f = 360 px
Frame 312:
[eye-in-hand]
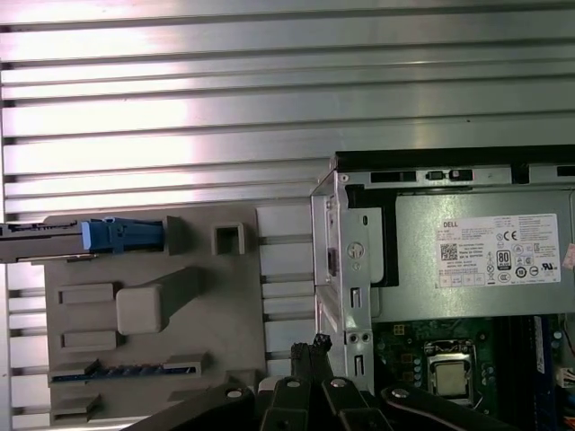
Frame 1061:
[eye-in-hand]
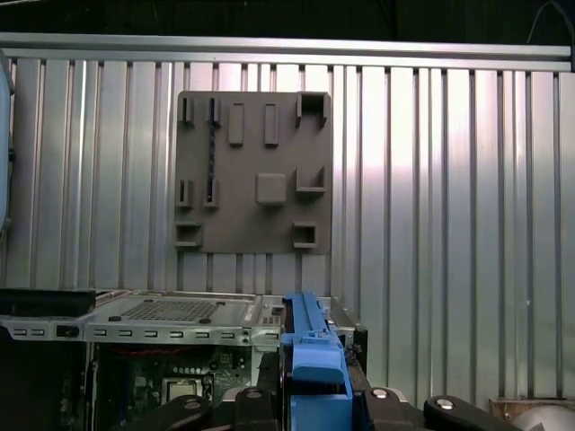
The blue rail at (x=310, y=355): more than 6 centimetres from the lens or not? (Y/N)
Y.
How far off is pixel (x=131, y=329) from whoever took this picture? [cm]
30.2 centimetres.
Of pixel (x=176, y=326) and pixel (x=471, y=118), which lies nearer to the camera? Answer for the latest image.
Pixel (x=176, y=326).
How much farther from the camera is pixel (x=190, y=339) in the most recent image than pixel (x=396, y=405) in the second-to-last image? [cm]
20.0 centimetres.
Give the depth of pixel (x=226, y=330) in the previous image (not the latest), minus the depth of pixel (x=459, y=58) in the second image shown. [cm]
-12.8 centimetres.
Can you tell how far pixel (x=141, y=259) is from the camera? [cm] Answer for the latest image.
47.2 centimetres.
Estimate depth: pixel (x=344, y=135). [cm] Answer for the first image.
37.3 centimetres.
